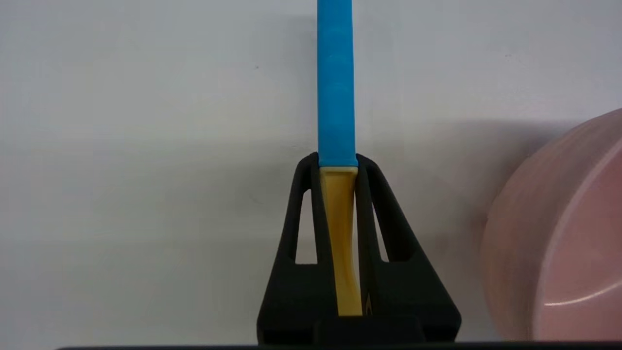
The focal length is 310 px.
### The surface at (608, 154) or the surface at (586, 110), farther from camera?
The surface at (586, 110)

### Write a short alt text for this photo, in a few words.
Black gripper holding a blue-and-yellow stick-like object

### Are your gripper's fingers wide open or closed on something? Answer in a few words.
Closed on something

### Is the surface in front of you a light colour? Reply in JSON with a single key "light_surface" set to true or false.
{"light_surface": true}

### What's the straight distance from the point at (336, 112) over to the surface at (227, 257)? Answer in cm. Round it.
Roughly 10 cm

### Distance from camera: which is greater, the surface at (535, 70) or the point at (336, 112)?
The surface at (535, 70)

